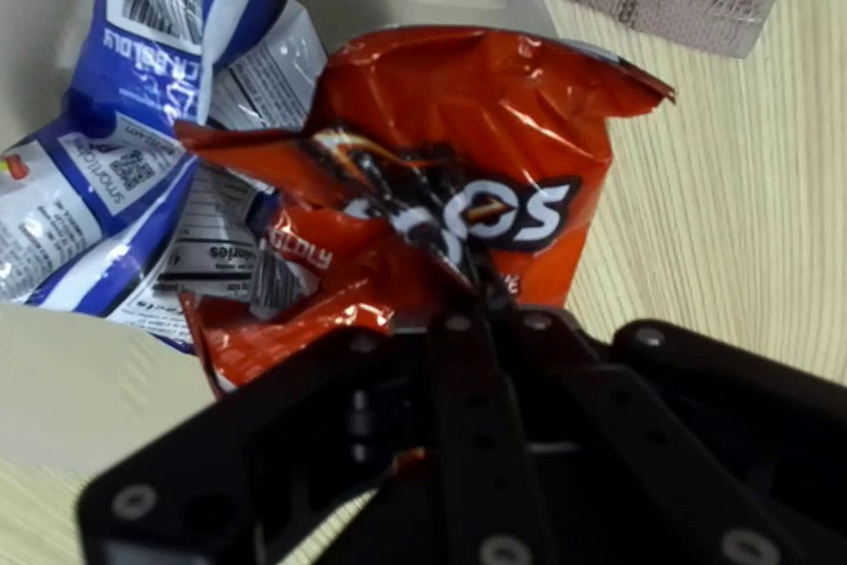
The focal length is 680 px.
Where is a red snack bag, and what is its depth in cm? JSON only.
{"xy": [446, 158], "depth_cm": 14.9}
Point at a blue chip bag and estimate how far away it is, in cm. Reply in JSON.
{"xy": [88, 225], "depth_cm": 20.1}
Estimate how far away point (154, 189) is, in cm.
20.0
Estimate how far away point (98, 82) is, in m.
0.207
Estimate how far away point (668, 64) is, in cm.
28.0
